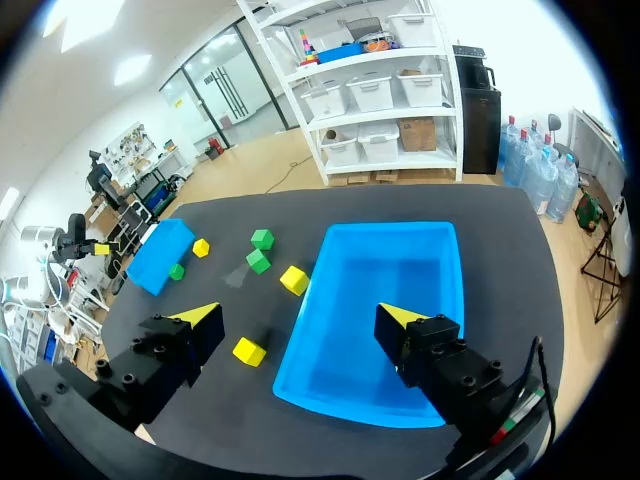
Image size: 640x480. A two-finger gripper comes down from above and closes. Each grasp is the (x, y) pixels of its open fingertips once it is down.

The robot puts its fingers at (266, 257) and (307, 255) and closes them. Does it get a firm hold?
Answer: No

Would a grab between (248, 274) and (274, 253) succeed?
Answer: Yes

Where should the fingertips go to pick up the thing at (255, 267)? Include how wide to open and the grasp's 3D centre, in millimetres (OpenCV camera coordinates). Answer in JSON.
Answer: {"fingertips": [[250, 272], [271, 255]], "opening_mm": 52, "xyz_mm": [-87, 57, 390]}

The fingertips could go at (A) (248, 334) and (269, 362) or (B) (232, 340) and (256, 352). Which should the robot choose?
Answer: A

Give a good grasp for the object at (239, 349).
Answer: [[232, 357], [277, 347]]

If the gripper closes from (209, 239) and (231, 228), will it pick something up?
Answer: No

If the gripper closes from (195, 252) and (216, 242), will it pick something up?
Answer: Yes

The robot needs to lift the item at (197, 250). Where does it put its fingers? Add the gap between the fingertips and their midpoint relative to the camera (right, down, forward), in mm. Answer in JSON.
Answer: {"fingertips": [[202, 260], [211, 241]], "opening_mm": 60, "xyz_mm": [-255, 42, 493]}

